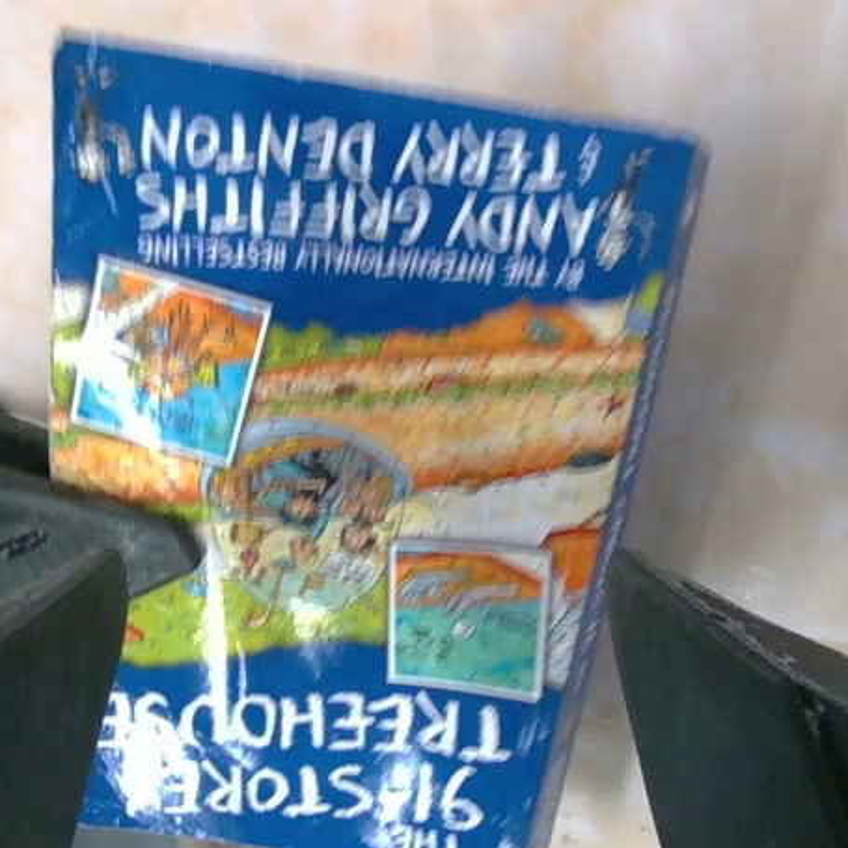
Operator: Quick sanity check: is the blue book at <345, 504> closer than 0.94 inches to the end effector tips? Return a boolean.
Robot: false
